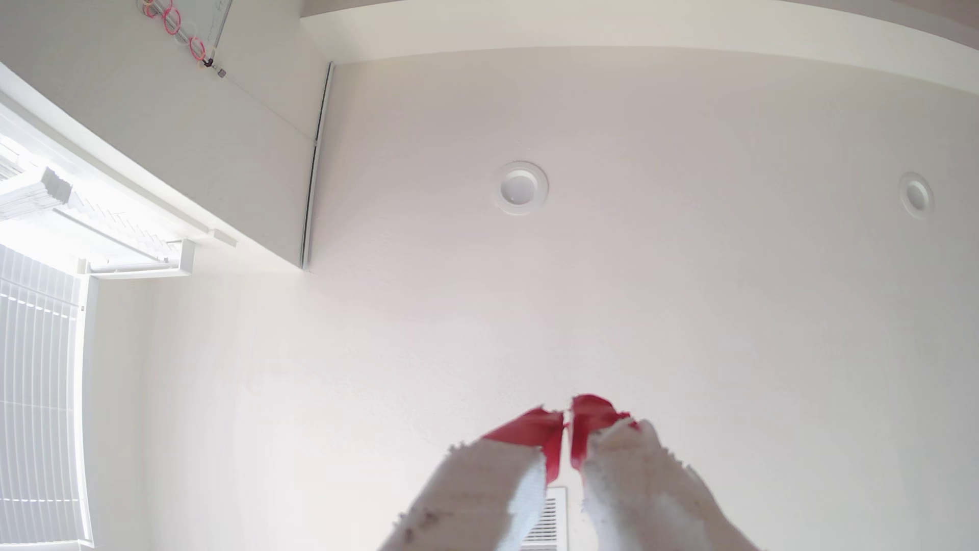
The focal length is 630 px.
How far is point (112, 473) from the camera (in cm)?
56.2
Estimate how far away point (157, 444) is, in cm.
57.3
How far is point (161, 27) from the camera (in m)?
0.346
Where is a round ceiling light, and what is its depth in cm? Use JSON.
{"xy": [521, 180], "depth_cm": 55.4}
